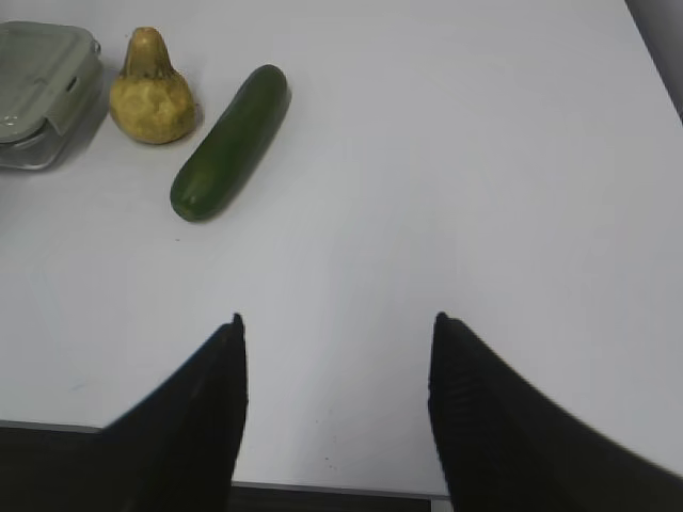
To slip past the pear without contact, should the gripper travel along the left or right part of the frame? Right.
If the pear slid a bit leftward in the camera's view, would the room between it and the gripper become larger or smaller? Larger.
Suppose two copies of the cucumber slid sideways at the same speed in opposite directions. Which way, left or right, is the one that exits the photo first going? Left.
Does dragging the cucumber rightward take it away from the middle of the image? No.
